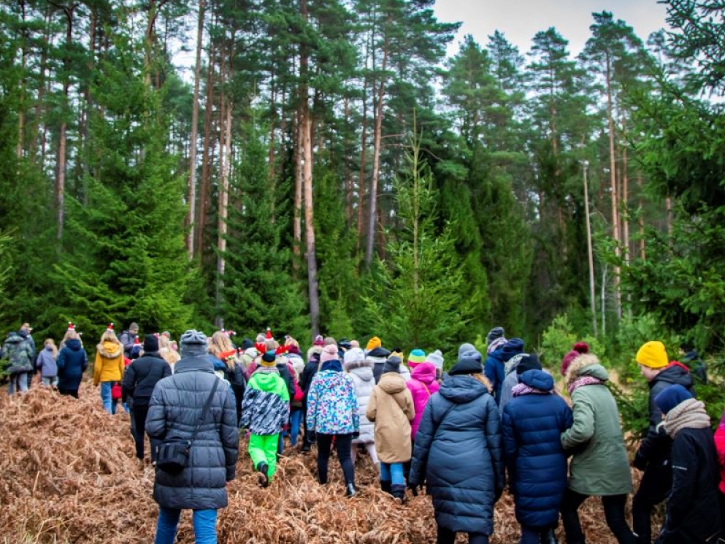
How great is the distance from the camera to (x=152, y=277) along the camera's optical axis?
61.7ft

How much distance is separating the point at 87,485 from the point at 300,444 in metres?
4.00

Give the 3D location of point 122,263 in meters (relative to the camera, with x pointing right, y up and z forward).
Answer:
(-7.58, 0.25, 18.42)

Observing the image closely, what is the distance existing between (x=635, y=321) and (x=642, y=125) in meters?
11.9

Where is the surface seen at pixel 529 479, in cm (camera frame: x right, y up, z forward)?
(148, -184, 527)

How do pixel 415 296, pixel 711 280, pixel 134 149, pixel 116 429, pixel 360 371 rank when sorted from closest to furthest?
pixel 711 280 < pixel 360 371 < pixel 116 429 < pixel 415 296 < pixel 134 149

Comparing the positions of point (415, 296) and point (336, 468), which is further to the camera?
point (415, 296)

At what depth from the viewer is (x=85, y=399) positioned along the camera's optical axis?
12.7m

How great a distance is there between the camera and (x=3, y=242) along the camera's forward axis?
26.7ft

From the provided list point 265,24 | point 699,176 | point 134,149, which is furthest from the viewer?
point 265,24

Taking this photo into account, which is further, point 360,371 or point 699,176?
point 360,371

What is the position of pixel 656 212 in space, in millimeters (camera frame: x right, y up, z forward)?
(17941, 3600, 36834)

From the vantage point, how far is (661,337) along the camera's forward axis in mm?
7512

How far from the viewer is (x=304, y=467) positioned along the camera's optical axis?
27.7 ft

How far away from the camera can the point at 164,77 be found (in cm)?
3490

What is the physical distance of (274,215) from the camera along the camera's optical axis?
27531 millimetres

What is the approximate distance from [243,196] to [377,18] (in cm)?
1274

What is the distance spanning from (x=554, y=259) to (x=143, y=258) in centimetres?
2363

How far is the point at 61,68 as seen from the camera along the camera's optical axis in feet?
86.4

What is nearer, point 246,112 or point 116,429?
point 116,429

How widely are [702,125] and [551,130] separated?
1395 inches

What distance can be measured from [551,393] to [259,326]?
63.5 feet

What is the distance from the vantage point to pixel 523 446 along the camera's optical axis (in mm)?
5340
